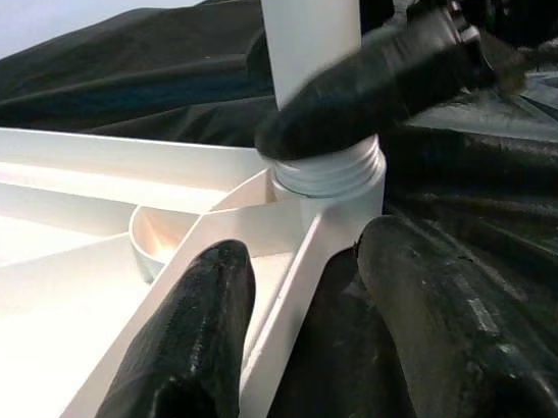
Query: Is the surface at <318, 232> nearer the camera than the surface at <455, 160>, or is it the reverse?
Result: The surface at <318, 232>.
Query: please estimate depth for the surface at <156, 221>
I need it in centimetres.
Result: 19.2 cm.
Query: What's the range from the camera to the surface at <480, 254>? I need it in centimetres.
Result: 16.8 cm.
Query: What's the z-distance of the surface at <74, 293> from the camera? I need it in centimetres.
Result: 18.5 cm.
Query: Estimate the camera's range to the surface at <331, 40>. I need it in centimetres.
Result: 13.6 cm.
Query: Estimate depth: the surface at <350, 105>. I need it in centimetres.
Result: 12.7 cm.
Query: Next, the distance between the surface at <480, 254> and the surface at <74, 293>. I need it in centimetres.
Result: 17.3 cm.
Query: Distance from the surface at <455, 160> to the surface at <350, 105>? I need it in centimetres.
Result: 10.4 cm.
